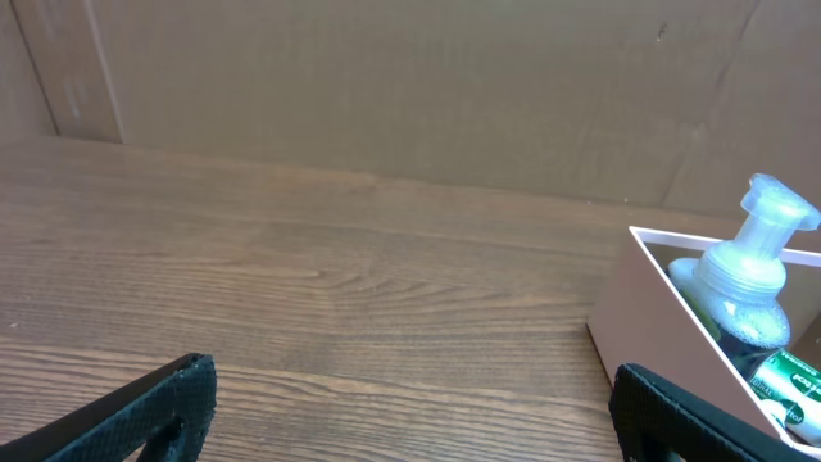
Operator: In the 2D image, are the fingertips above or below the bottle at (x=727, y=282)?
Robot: below
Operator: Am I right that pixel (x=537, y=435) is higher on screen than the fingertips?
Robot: no
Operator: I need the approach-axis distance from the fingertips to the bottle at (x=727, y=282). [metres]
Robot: 0.138 m
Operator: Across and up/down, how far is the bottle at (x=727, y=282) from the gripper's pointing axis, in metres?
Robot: 0.189 m to the right / 0.063 m down
